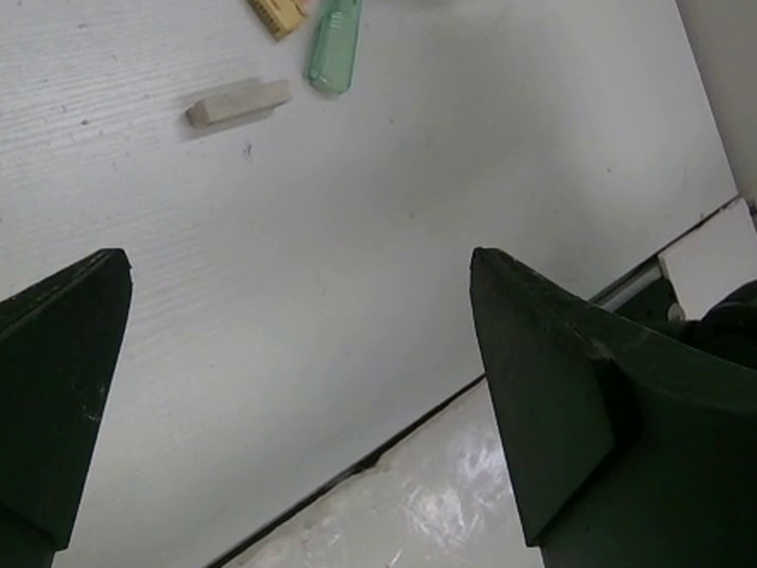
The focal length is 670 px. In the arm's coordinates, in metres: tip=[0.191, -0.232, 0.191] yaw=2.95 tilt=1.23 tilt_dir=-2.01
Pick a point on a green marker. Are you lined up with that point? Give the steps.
Green marker: pixel (333, 29)
Spot straight below the gripper: (71, 316)
Error right in the picture ≈ 0.131 m
Error up in the picture ≈ 0.173 m
Picture right, in the arm's axes = (cos(yaw), sin(yaw)) = (cos(2.95), sin(2.95)) = (-0.982, 0.190)
Picture up, in the arm's axes = (-sin(yaw), cos(yaw)) = (-0.190, -0.982)
Move = error right × picture right + error up × picture up = 0.131 × (-0.982, 0.190) + 0.173 × (-0.190, -0.982) = (-0.162, -0.145) m
Goal = tip + move = (0.191, -0.232) + (-0.162, -0.145) = (0.029, -0.377) m
Length of the move = √((-0.162)² + (-0.145)²) = 0.217 m
Lined up (within 0.02 m)? 0.217 ≥ 0.02, so no
